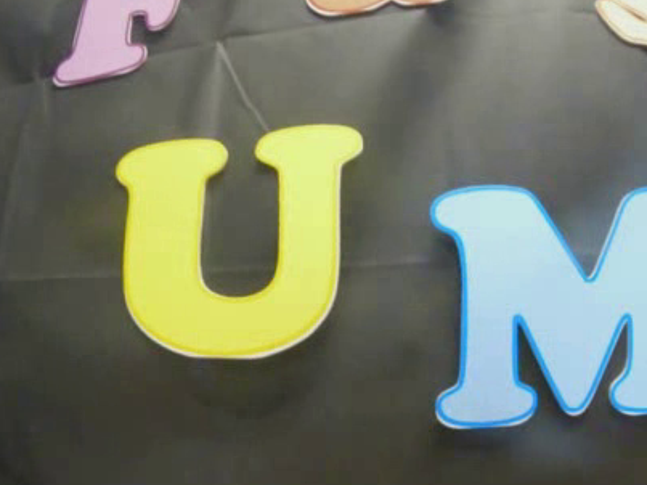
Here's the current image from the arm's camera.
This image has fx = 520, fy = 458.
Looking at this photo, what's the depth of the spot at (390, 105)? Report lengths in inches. 28
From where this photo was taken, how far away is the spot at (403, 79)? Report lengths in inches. 28
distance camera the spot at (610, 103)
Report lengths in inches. 26
